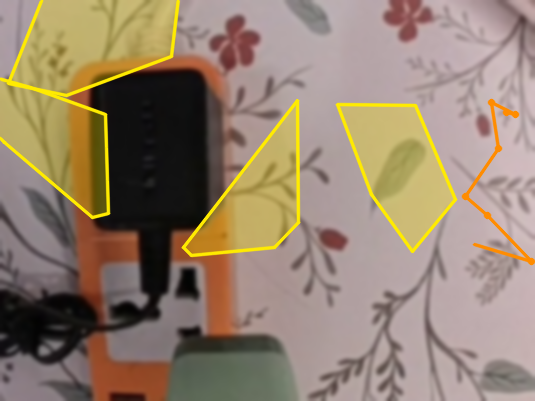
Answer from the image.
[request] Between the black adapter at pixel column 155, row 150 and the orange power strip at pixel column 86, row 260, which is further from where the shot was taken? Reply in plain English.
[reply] The more distant is the orange power strip.
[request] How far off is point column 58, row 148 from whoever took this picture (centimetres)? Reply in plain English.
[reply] It's 19.4 centimeters away.
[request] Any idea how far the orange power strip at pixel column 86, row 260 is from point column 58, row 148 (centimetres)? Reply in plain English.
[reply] roughly 5.1 centimeters
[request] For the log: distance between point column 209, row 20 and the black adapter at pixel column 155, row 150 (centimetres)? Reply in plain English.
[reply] About 9.1 centimeters.
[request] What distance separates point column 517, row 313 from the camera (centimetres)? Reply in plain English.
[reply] Looks like 20.0 centimeters.
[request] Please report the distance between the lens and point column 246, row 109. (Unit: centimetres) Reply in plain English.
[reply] About 19.1 centimeters.
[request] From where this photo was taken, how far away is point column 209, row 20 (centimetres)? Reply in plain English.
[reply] 18.7 centimeters.
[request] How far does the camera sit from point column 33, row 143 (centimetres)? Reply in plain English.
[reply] Roughly 19.4 centimeters.
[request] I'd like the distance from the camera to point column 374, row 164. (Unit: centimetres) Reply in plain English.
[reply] Roughly 19.3 centimeters from the viewpoint.
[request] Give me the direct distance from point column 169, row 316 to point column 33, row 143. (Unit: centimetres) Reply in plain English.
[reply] Somewhere around 8.6 centimeters.
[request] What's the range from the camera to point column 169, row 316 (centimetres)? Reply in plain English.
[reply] About 17.0 centimeters.
